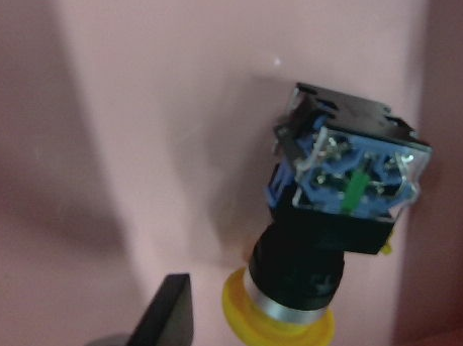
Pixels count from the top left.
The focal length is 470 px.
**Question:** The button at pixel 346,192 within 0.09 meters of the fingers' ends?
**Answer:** yep

